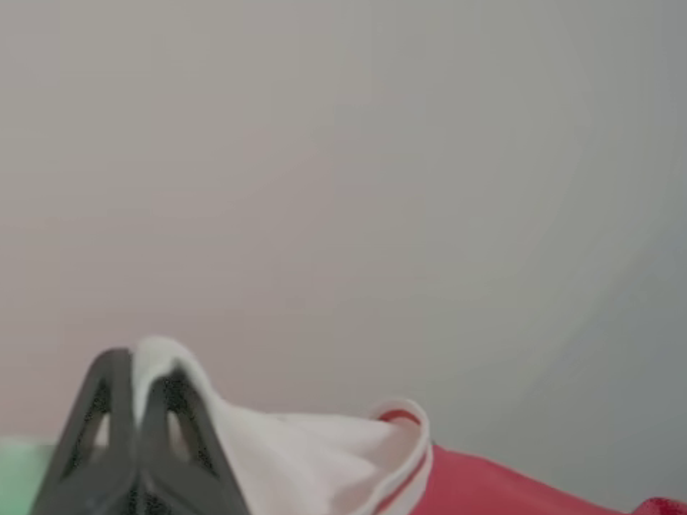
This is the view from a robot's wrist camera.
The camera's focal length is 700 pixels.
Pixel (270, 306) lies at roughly 40.3 centimeters from the camera.
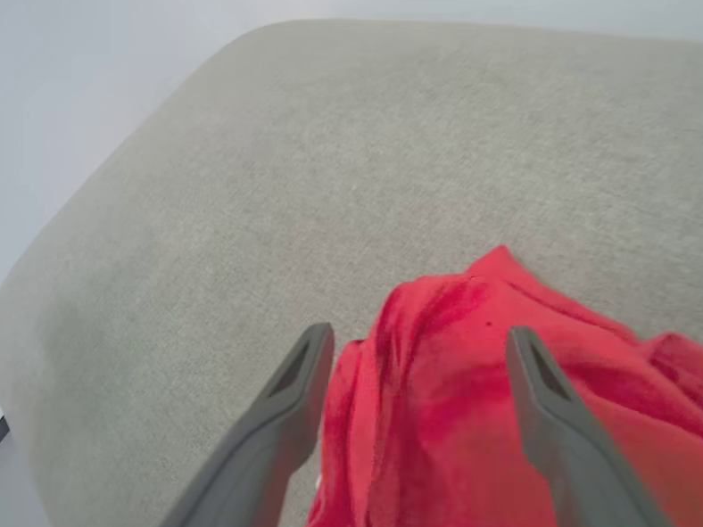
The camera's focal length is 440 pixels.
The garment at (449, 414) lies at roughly 15.0 centimeters from the camera.
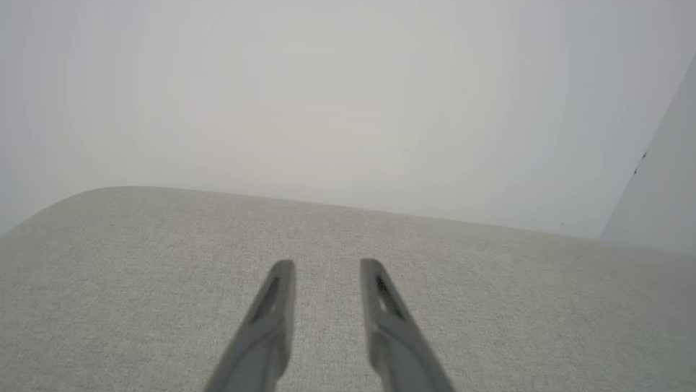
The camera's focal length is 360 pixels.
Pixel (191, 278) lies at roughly 31.7 centimeters from the camera.
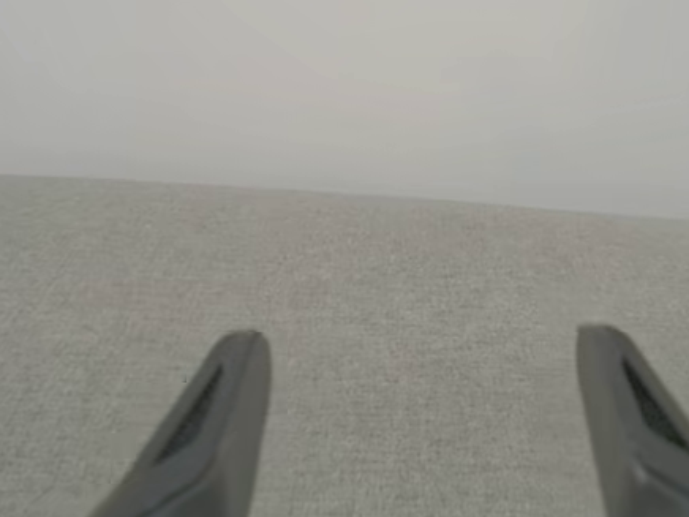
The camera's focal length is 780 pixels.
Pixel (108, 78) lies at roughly 60.5 centimeters from the camera.
